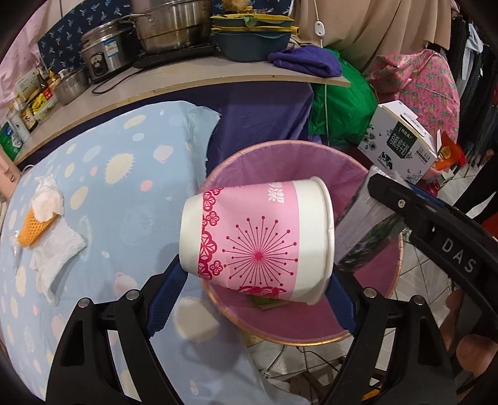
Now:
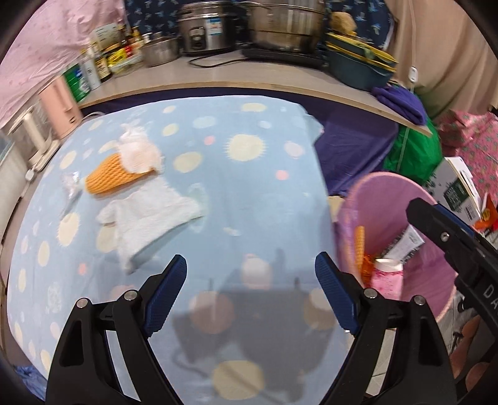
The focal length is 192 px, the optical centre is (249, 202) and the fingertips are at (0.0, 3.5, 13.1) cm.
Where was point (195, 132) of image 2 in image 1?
[85, 166]
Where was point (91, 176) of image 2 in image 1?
[21, 233]
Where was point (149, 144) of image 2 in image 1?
[52, 191]
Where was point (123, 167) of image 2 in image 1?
[36, 218]
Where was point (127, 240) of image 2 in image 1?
[43, 279]
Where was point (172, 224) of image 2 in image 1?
[65, 259]
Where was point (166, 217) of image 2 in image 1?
[61, 254]
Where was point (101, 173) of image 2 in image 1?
[25, 228]
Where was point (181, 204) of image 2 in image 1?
[71, 239]
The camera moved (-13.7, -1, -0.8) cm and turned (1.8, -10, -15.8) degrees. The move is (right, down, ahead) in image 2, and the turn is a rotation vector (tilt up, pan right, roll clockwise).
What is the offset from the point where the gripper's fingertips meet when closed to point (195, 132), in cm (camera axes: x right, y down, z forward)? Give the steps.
Same point in image 1: (85, 166)
Lens distortion: too large to triangulate
Depth ≈ 32.0 cm
Right of the camera ≈ -9.7 cm
Down from the camera ≈ -12.5 cm
From the fingertips = (right, down, depth) - fingertips = (-9.7, -12.5, 32.0) - (0.0, 3.5, 13.1) = (-9.7, -16.0, 18.9) cm
Between the fingers? no
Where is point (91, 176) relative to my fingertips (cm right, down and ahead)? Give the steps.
Same point in image 1: (21, 233)
Lens distortion: too large to triangulate
Depth ≈ 21.5 cm
Right of the camera ≈ -23.8 cm
Down from the camera ≈ -3.8 cm
From the fingertips = (right, down, depth) - fingertips = (-23.8, -3.8, 21.5) - (0.0, 3.5, 13.1) = (-23.8, -7.3, 8.4) cm
Between the fingers? no
